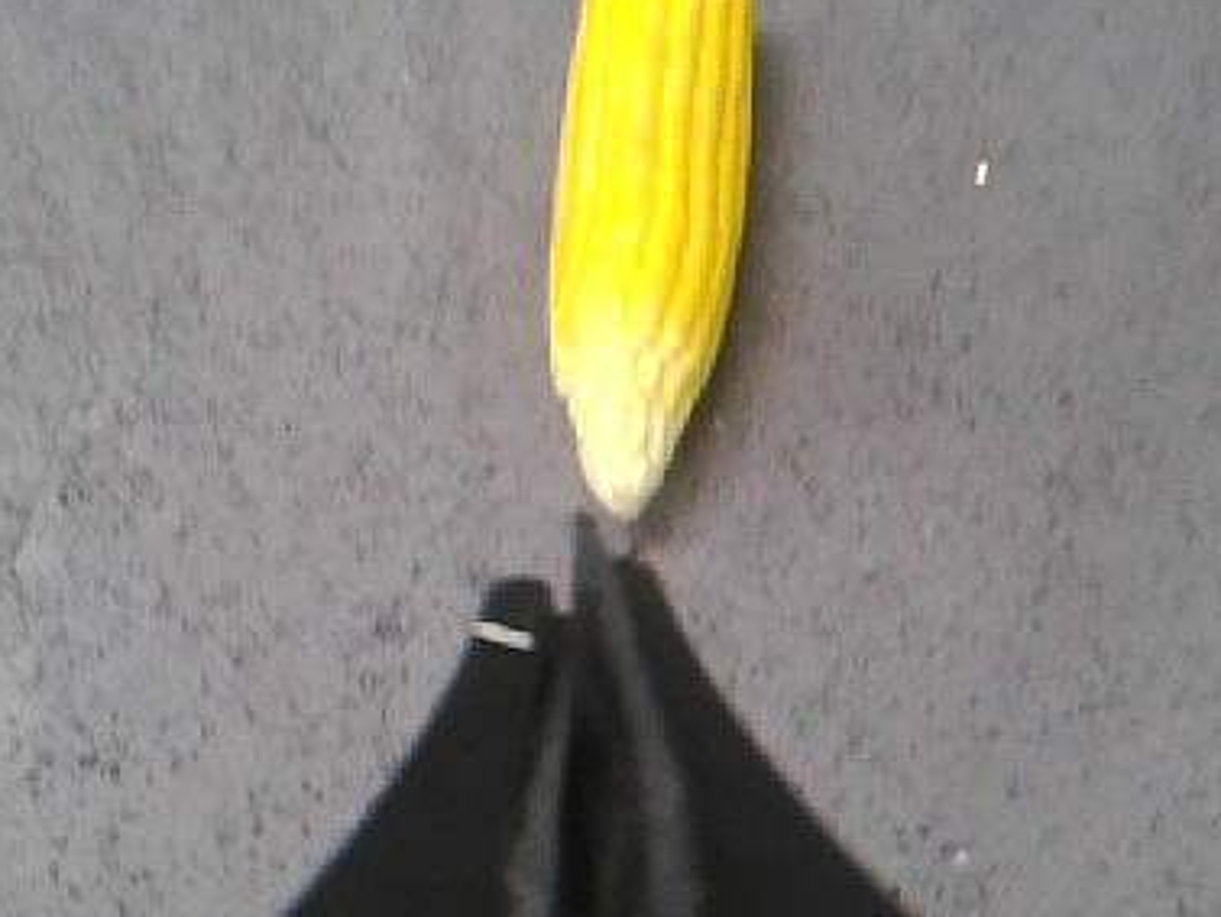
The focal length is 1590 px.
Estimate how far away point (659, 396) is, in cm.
34.4
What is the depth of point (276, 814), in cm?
31.2
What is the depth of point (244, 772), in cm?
31.8
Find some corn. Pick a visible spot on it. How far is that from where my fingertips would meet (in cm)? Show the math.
Where the fingertips would meet: pixel (591, 695), depth ≈ 11.7 cm
Corn: pixel (649, 183), depth ≈ 37.4 cm
Ahead = object depth − fingertip depth = 37.4 − 11.7 = 25.7 cm
Right of the fingertips ≈ 2.0 cm
Down from the fingertips ≈ -4.9 cm
Distance = √(ahead² + right² + down²) = √(25.7² + 2.0² + (-4.9)²) = 26.2 cm
